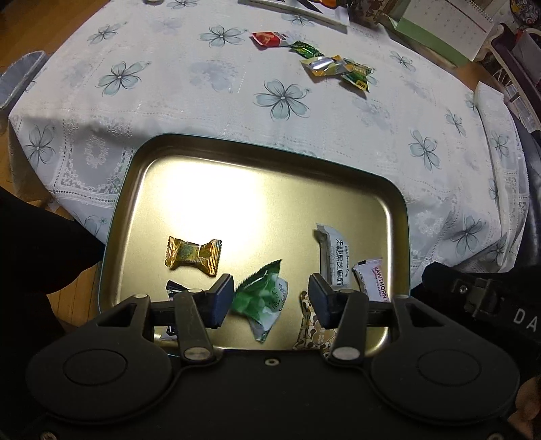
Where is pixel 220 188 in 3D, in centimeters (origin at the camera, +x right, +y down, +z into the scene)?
(-5.6, -3.4, 26.2)

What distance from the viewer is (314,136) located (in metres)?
0.312

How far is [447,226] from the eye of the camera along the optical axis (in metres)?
0.329

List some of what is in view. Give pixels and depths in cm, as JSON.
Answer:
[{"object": "gold tray", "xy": [210, 190], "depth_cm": 25.9}, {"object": "gold candy", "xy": [193, 256], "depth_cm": 22.5}, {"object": "green box", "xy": [429, 37], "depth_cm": 42.2}, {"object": "white packet", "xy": [335, 257], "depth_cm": 24.3}, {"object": "brown patterned packet", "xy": [311, 328], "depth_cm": 22.1}, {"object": "green snack packet", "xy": [262, 301], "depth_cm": 22.0}]

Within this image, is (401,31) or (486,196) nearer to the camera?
(486,196)

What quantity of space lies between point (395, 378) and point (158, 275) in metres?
0.229

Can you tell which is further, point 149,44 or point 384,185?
point 149,44

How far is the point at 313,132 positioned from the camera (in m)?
0.314

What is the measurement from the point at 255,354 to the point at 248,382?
11 mm

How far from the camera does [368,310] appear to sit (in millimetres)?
88

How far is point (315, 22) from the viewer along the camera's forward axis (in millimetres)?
410

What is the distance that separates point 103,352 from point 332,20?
0.601 metres

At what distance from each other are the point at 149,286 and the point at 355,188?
255 mm

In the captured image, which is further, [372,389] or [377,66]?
[377,66]

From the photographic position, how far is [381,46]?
0.438 m

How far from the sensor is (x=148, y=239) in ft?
0.761

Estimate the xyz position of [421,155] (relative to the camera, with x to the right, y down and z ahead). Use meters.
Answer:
(0.243, -0.107, 0.351)

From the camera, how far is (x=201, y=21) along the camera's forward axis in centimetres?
34.7
